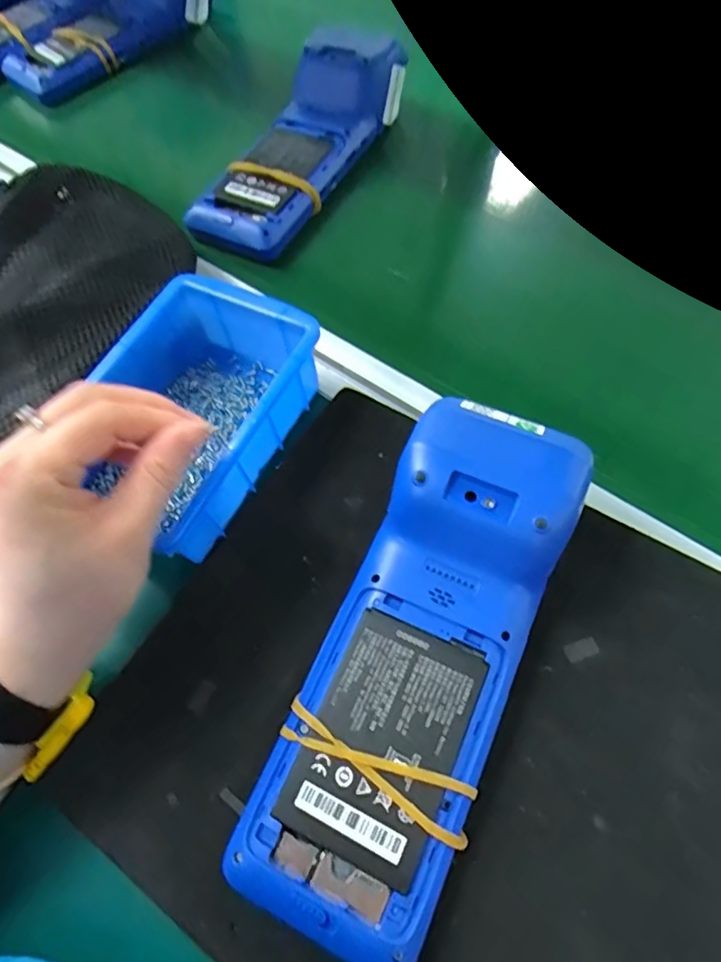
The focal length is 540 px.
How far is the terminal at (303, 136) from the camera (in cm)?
42.1
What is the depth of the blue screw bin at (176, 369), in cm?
29.7
